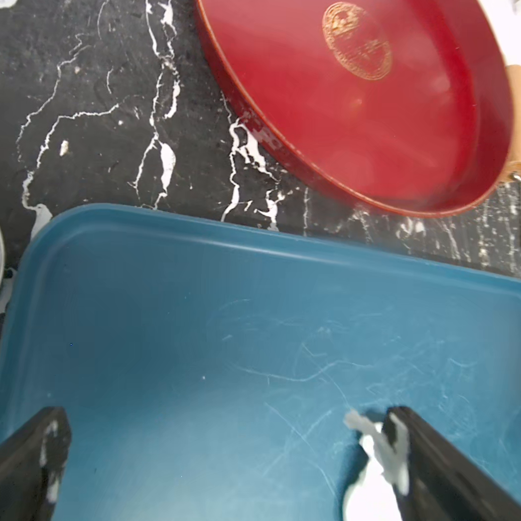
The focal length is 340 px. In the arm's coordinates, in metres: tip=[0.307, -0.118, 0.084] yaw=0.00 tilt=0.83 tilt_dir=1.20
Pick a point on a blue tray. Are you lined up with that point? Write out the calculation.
Blue tray: at (206, 338)
Spot straight below the gripper: (172, 390)
Gap right in the picture ≈ 0.017 m
Gap up in the picture ≈ 0.023 m
Picture right, in the arm's axes = (cos(yaw), sin(yaw)) = (cos(0.00), sin(0.00)) = (1.000, 0.000)
Picture up, in the arm's axes = (-sin(yaw), cos(yaw)) = (0.000, 1.000)
Move = gap right × picture right + gap up × picture up = 0.017 × (1.000, 0.000) + 0.023 × (0.000, 1.000) = (0.017, 0.023) m
Target = tip + move = (0.307, -0.118) + (0.017, 0.023) = (0.324, -0.095) m
Length of the move = √(0.017² + 0.023²) = 0.029 m
Lined up (within 0.02 m)? 0.029 ≥ 0.02, so no
